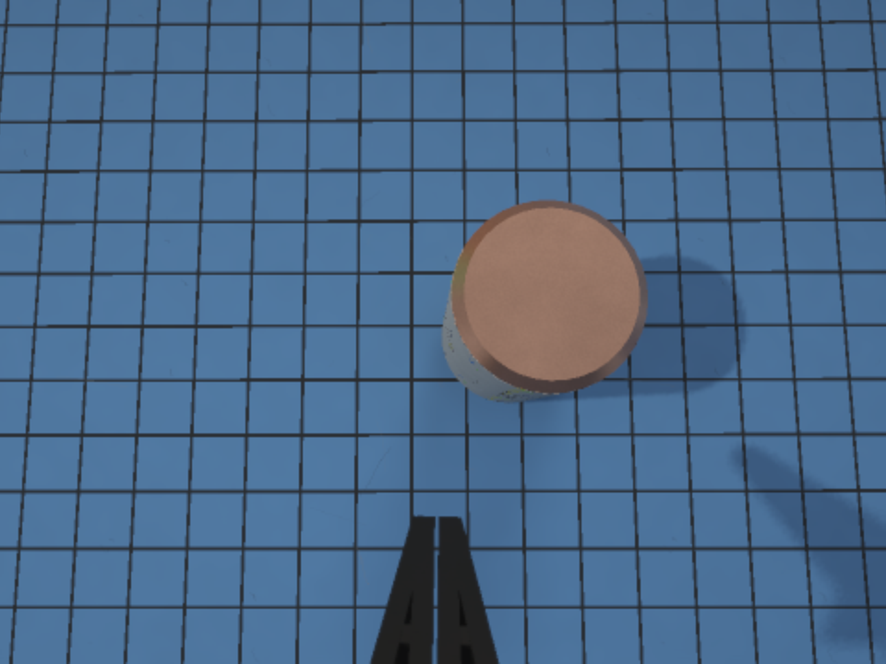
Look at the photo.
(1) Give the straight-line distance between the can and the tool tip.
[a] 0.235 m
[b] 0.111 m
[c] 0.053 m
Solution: b
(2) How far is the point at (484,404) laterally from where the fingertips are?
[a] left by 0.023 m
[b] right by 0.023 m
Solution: b
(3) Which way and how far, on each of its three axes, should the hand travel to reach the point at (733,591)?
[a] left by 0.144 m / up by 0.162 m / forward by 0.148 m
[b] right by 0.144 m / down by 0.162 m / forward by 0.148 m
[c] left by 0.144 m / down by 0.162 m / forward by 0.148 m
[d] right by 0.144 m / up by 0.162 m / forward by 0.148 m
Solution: b
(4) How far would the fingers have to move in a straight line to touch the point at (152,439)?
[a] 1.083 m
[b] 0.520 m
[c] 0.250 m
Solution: c
